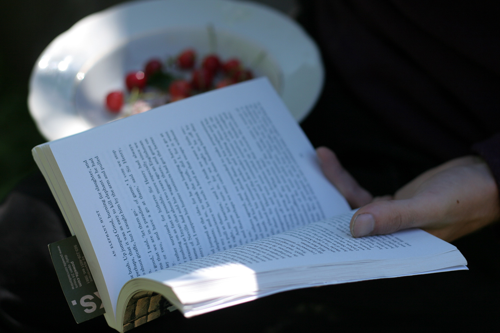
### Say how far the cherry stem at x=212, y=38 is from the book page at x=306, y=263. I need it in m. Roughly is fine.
Straight line: 0.35m.

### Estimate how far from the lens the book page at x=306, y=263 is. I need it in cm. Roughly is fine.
The depth is 27cm.

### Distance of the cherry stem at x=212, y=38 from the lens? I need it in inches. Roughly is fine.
I'd estimate 22in.

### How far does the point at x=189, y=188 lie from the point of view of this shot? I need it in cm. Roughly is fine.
That's 33cm.

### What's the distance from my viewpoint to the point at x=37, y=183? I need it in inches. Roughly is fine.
Roughly 15in from the viewpoint.

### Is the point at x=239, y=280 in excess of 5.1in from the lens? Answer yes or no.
yes

